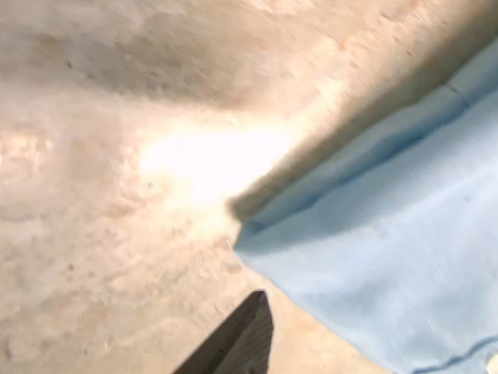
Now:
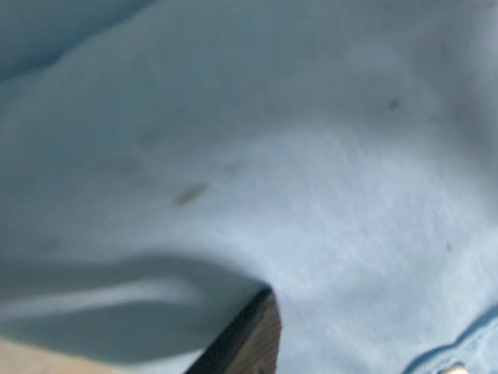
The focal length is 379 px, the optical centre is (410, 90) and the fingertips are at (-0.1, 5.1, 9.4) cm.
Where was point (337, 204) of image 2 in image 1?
[436, 249]
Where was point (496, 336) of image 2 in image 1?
out of view
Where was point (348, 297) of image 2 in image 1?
[437, 303]
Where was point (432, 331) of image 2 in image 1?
[485, 327]
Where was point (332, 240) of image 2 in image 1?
[432, 269]
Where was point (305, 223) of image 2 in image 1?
[418, 259]
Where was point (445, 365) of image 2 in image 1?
[493, 351]
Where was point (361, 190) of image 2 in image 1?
[448, 242]
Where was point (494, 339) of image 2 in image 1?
out of view
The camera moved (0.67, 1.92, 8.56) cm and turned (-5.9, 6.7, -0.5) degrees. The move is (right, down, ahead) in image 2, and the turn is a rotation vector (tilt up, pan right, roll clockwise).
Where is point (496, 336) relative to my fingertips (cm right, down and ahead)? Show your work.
Same point in image 1: out of view, so can't triangulate
Depth ≈ 14.4 cm
Right of the camera ≈ 3.3 cm
Down from the camera ≈ 8.7 cm
From the fingertips = (right, down, depth) - fingertips = (3.3, 8.7, 14.4) - (-0.1, 5.1, 9.4) = (3.4, 3.6, 5.0) cm
If I closed now, would that point be between the fingertips? no
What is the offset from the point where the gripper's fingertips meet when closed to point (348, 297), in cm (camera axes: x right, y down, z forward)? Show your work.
Same point in image 1: (437, 303)
Lens distortion: small, but non-square pixels can throw off triangulation
Depth ≈ 10.8 cm
Right of the camera ≈ -1.8 cm
Down from the camera ≈ 5.5 cm
From the fingertips = (right, down, depth) - fingertips = (-1.8, 5.5, 10.8) - (-0.1, 5.1, 9.4) = (-1.7, 0.4, 1.4) cm
If I closed now, would that point be between the fingertips? maybe
